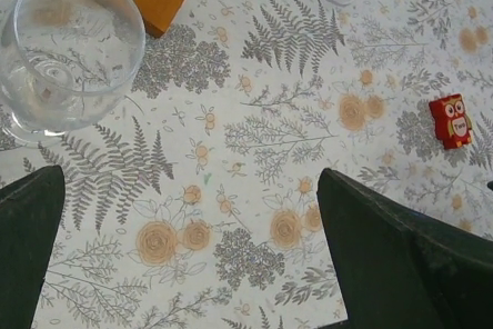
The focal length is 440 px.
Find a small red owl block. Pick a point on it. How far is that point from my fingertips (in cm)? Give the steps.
Where the fingertips would meet: at (191, 179), depth: about 14.9 cm
Small red owl block: at (454, 127), depth: about 58.6 cm
Ahead = object depth - fingertip depth = 58.6 - 14.9 = 43.7 cm
Right of the fingertips: about 35.3 cm
Down from the fingertips: about -1.7 cm
Straight-line distance = sqrt(ahead^2 + right^2 + down^2) = sqrt(43.7^2 + 35.3^2 + (-1.7)^2) = 56.2 cm
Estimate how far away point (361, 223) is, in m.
0.11
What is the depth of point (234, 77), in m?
0.47
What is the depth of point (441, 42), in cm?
63.0
